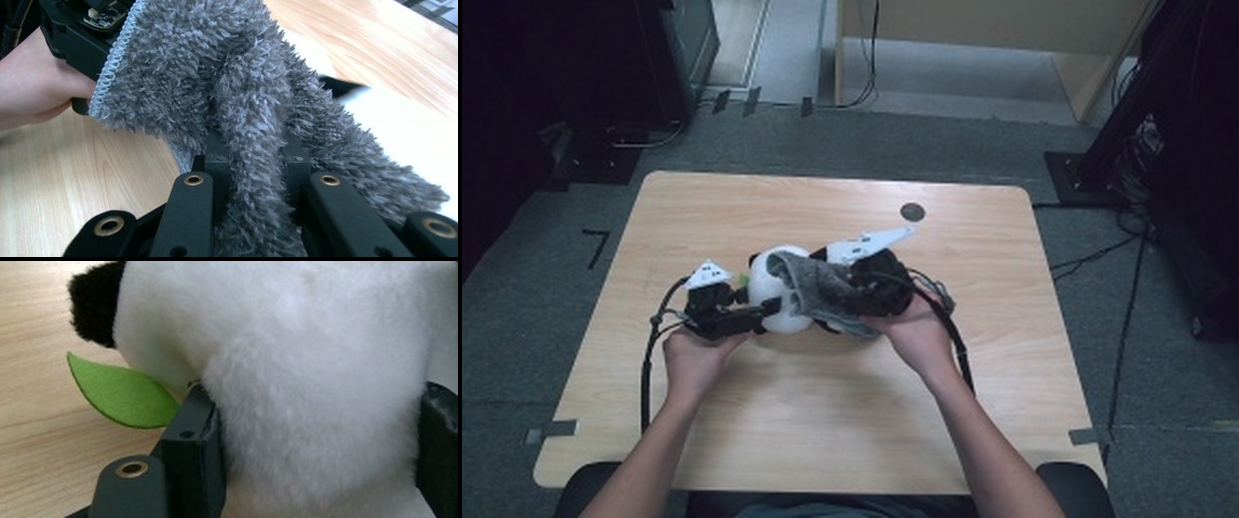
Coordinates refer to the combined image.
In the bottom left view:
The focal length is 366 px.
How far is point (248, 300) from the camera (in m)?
0.10
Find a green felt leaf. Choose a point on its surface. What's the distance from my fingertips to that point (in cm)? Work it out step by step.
Where the fingertips would meet: pixel (312, 407), depth ≈ 11.2 cm
Green felt leaf: pixel (123, 392), depth ≈ 11.8 cm
Forward = object depth - fingertip depth = 11.8 - 11.2 = 0.6 cm
Right of the fingertips ≈ -6.1 cm
Down from the fingertips ≈ -0.4 cm
Straight-line distance = sqrt(forward^2 + right^2 + down^2) = sqrt(0.6^2 + (-6.1)^2 + (-0.4)^2) = 6.1 cm
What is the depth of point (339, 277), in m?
0.10
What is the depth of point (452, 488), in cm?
7.4
